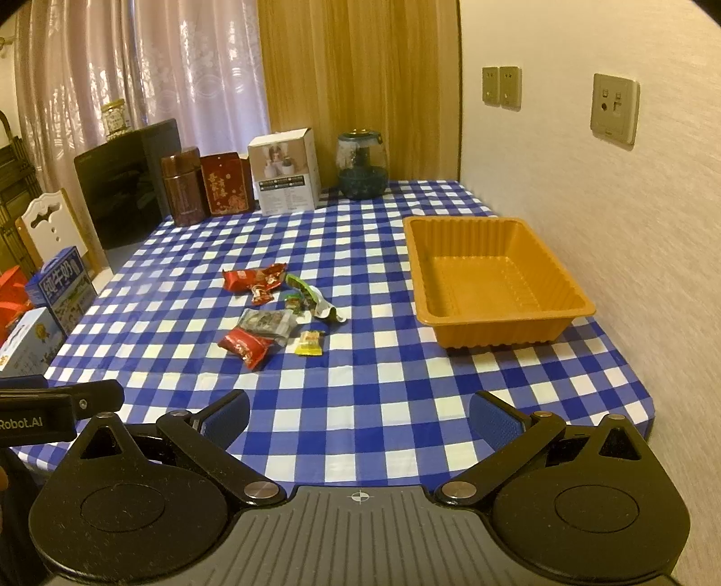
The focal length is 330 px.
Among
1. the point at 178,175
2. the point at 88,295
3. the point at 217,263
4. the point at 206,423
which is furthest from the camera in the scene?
the point at 88,295

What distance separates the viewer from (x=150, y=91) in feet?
3.949

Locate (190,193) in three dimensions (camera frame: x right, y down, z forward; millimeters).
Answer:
(-420, -296, 728)

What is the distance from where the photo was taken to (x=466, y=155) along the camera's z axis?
80.1 cm

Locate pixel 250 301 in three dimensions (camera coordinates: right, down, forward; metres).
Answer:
(-0.165, -0.016, 0.493)

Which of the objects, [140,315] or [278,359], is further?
[140,315]

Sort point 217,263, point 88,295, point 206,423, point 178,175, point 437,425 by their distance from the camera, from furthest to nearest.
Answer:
1. point 88,295
2. point 178,175
3. point 217,263
4. point 437,425
5. point 206,423

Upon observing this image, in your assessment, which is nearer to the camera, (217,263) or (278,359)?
(278,359)

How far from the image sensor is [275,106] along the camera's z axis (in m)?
0.713

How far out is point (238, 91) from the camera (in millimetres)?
1307

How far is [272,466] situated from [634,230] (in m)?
0.476

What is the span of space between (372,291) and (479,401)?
1.231 ft

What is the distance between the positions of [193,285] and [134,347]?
0.543 feet

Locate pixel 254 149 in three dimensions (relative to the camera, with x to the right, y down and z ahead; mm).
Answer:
(-233, -361, 663)

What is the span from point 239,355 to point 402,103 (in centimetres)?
72.9

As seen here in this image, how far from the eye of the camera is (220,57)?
1184mm

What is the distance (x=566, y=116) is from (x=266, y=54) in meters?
0.683

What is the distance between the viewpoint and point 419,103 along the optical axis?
2.425 ft

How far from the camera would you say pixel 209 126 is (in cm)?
139.9

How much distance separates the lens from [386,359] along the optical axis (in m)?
0.377

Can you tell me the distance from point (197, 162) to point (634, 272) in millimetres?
899

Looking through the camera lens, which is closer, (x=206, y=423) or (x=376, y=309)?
(x=206, y=423)

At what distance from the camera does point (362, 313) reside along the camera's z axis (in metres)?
0.448
